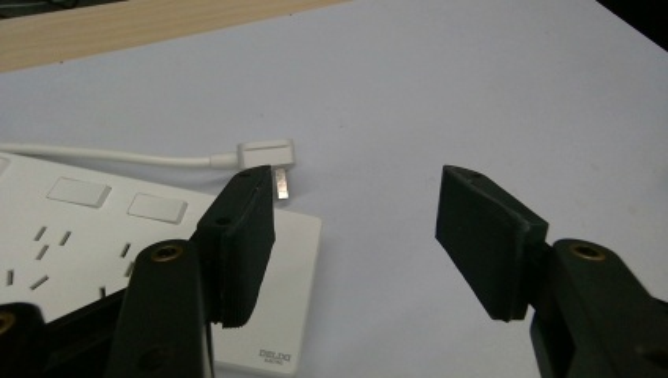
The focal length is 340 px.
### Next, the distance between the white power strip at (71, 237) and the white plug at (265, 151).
About 11.1 centimetres

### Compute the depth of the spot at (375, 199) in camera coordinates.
About 24.4 centimetres

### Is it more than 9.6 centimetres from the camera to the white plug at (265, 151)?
Yes

